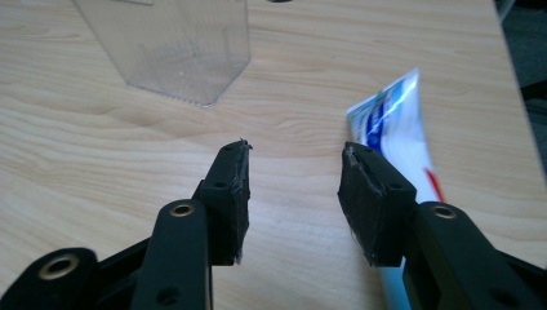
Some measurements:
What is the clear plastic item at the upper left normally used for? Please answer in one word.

Storage

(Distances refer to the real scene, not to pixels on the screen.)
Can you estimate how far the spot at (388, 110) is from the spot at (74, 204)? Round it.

Straight line: 0.22 meters.

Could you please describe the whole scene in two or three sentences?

Two black gripper fingers reach over a light wood-grain tabletop. A white and blue tube-like package with a touch of red lies on the right, partly hidden by the right finger. A clear plastic container stands at the upper left.

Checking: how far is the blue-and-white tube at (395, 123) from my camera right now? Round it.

Roughly 0.17 meters.

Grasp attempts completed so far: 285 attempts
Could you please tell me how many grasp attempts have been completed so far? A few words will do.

285 attempts

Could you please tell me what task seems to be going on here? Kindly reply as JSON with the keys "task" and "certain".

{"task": "possibly picking up the white and blue tube-like package from the table", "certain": false}

